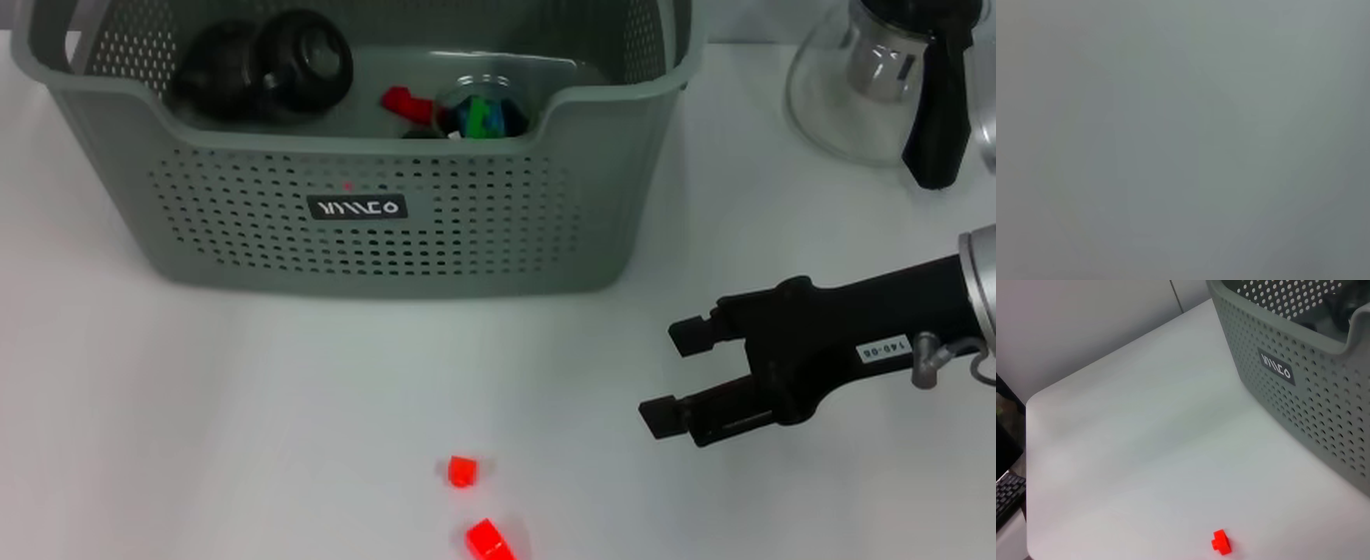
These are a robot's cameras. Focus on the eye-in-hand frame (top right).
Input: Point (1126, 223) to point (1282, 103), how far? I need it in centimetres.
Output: 10.3 cm
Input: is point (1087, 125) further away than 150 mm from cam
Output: yes
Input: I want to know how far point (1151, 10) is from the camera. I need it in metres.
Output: I'd estimate 0.270 m.
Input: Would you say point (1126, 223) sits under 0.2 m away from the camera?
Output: no
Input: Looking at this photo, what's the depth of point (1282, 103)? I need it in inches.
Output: About 13.9 in from the camera.
